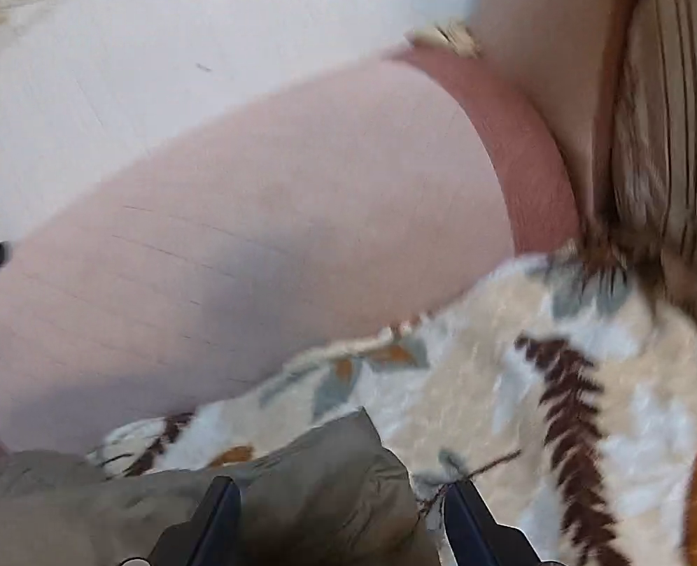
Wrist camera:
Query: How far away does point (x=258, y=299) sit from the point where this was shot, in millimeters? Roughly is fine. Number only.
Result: 400
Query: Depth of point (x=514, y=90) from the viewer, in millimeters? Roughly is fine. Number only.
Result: 453
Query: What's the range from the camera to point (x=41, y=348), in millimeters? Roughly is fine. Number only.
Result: 381
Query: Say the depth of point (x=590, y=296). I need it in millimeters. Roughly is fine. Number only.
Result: 339
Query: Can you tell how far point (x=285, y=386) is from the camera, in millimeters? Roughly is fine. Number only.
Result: 364
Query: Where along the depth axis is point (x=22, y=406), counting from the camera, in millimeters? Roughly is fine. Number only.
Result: 388
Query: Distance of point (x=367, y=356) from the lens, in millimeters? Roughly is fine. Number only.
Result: 377
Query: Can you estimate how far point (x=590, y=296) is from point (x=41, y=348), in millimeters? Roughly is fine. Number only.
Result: 552
